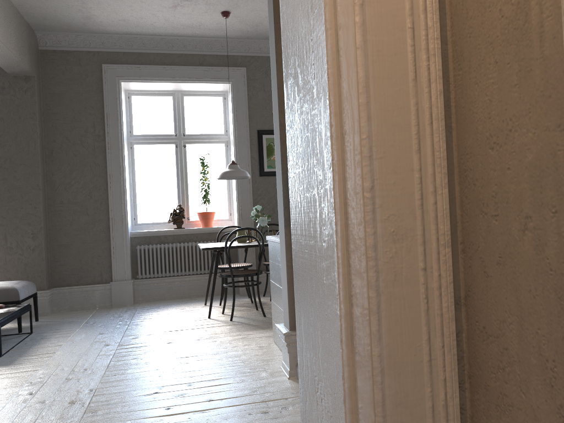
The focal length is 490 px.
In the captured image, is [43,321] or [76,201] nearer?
[43,321]

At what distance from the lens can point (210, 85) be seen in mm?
6377

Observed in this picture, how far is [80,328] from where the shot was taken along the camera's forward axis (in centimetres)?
483

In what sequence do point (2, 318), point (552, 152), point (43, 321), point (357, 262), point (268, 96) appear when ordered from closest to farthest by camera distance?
point (552, 152), point (357, 262), point (2, 318), point (43, 321), point (268, 96)

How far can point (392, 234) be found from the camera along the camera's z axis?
0.87 meters

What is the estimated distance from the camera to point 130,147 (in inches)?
253

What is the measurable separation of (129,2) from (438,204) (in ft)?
16.8

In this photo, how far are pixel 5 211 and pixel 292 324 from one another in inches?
165

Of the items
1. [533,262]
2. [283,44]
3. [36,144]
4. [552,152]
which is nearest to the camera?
[552,152]

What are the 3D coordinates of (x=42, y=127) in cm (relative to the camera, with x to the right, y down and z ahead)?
(-310, -100, 579)

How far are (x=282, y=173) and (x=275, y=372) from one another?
1285mm

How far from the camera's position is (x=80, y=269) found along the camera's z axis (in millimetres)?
5895

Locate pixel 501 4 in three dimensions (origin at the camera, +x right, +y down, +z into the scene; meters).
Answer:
(0.32, -0.34, 0.79)

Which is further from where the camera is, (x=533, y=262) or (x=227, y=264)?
(x=227, y=264)

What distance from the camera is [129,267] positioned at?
19.8 feet

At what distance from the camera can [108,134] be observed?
5968 mm

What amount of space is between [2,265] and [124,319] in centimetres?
165

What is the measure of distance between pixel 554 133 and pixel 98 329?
4.83m

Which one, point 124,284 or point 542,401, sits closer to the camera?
point 542,401

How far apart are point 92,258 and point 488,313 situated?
5845mm

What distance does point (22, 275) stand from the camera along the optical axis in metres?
5.56

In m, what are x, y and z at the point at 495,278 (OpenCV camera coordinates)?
(0.33, 0.12, 0.84)

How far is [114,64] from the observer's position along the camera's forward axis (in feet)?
19.7
